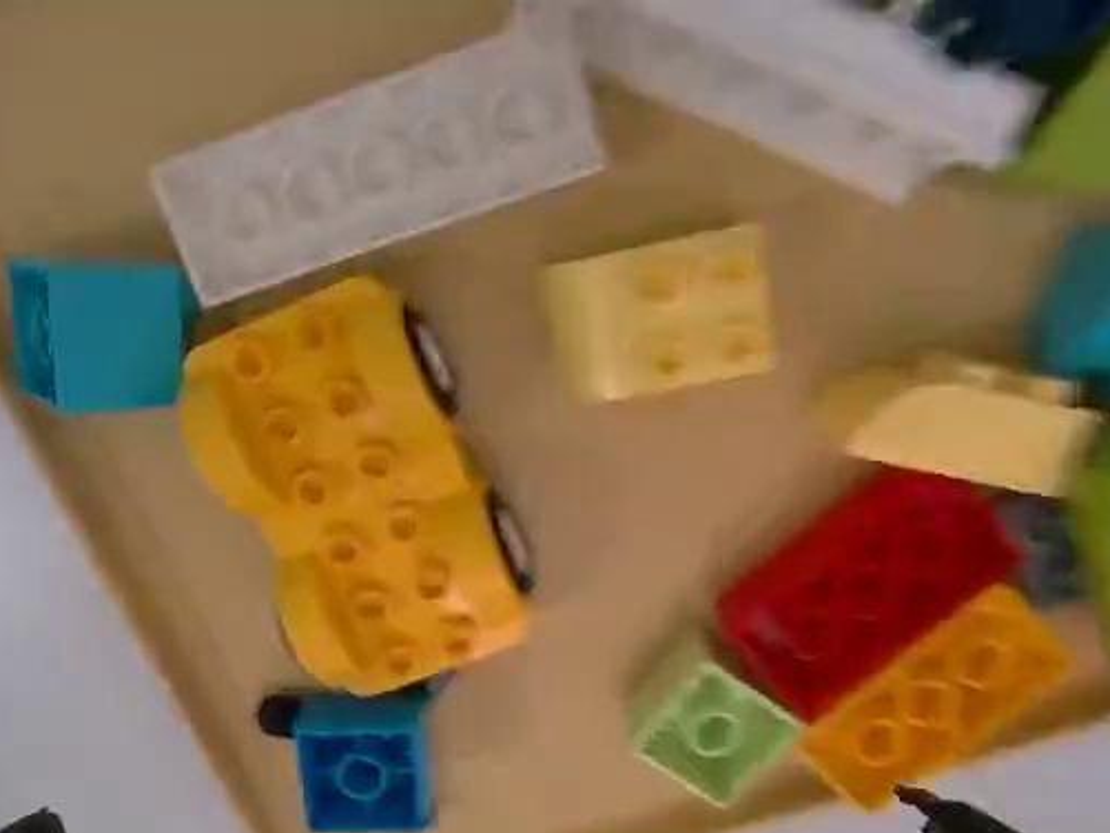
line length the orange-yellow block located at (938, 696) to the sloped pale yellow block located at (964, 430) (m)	0.070
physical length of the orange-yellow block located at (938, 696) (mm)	65
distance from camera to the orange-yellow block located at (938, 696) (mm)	213
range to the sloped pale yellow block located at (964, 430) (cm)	18.2
